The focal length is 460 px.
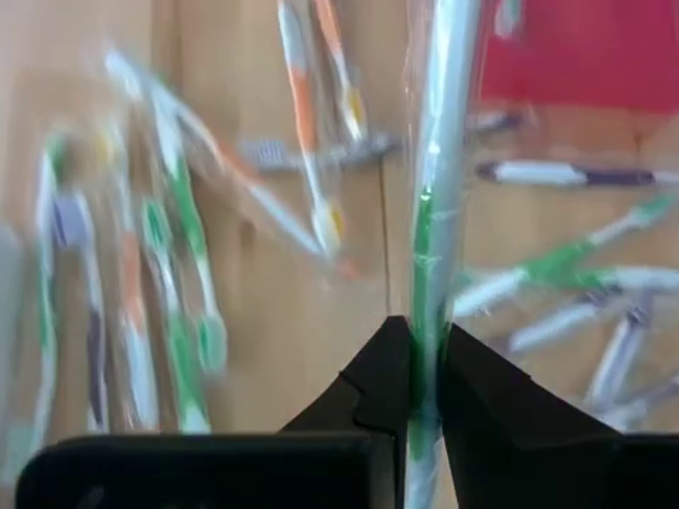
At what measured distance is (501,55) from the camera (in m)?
0.259

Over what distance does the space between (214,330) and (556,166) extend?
231 millimetres

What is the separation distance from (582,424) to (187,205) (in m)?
0.247

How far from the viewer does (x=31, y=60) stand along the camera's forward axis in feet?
0.949

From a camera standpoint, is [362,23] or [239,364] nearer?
[239,364]

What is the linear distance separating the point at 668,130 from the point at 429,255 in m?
0.311

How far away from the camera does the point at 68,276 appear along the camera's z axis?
0.850 ft

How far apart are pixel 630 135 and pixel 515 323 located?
0.156 m

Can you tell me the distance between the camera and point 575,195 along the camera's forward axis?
28.4 cm

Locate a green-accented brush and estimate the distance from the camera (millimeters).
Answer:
(434, 170), 79 millimeters

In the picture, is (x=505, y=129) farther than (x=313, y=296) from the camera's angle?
Yes

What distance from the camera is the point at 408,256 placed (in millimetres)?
273

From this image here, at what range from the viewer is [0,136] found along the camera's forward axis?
0.915 ft

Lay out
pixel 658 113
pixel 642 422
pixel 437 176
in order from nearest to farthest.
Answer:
pixel 437 176, pixel 642 422, pixel 658 113

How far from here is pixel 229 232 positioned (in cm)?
27.1

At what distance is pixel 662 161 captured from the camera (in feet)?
0.955

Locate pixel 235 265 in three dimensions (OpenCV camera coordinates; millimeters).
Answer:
(-59, 6, 267)

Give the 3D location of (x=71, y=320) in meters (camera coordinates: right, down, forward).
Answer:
(-0.142, 0.035, 0.255)
